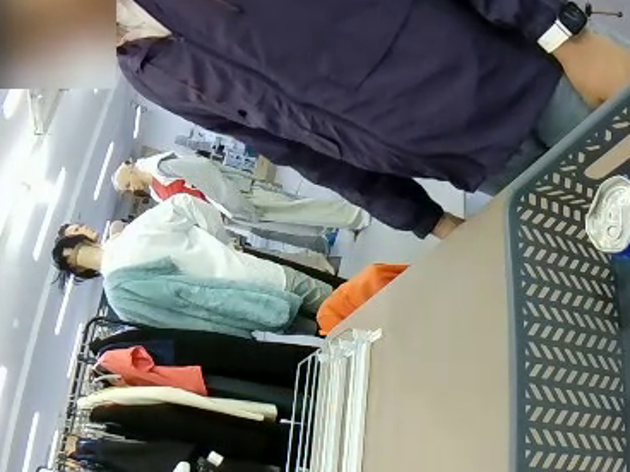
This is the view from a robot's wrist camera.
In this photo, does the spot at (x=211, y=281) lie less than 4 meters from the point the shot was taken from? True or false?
True.

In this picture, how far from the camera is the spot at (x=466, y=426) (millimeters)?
733 millimeters.

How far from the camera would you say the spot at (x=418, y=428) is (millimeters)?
853 millimeters.

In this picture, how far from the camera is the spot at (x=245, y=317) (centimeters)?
185.3 centimeters.

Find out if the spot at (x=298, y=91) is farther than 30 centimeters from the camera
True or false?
True.

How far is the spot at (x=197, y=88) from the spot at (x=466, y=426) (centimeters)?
55.7 centimeters.

